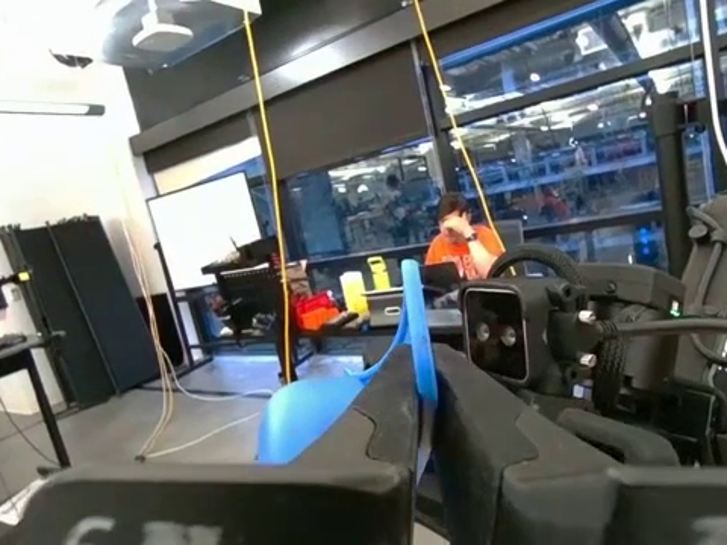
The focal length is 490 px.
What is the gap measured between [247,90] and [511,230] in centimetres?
235.0

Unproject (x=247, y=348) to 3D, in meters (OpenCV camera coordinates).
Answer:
(-1.103, 0.732, 4.703)

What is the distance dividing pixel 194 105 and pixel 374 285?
2.783 m

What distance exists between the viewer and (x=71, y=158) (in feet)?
13.537

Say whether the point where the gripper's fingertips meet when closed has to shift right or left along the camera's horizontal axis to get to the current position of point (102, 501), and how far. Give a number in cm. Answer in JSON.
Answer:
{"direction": "left", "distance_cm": 3.2}

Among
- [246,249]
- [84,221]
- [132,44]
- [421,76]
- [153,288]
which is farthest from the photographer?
[153,288]

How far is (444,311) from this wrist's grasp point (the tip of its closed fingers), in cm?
189.8

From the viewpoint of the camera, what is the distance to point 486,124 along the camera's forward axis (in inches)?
129.40

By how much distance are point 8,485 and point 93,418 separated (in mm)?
1198

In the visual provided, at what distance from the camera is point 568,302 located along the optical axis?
0.217 meters

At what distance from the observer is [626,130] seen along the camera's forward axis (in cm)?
296.4

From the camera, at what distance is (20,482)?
2.886m

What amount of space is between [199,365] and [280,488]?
201.67 inches

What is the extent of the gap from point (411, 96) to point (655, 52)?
148.4 cm

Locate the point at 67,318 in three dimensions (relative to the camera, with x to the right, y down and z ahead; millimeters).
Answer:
(-2330, 365, 3884)

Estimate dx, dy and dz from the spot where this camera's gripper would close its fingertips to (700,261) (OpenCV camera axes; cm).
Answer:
(23.6, -2.8, 24.4)

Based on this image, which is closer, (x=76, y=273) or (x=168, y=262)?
(x=76, y=273)

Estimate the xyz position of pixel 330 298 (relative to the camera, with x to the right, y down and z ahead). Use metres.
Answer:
(-0.166, 0.137, 2.542)

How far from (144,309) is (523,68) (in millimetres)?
3591

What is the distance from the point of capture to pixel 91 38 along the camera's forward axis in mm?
3599

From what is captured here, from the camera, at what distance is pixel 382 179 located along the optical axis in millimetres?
3675

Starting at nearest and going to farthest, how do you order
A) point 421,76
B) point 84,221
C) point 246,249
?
point 246,249 → point 421,76 → point 84,221

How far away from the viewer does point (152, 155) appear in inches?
175.00

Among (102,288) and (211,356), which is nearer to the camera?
(102,288)

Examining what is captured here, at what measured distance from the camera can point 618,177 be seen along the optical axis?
3.042 meters

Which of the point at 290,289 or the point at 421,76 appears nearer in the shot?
the point at 290,289

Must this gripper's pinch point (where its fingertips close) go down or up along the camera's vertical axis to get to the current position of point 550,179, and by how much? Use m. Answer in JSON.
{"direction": "up", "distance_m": 0.635}
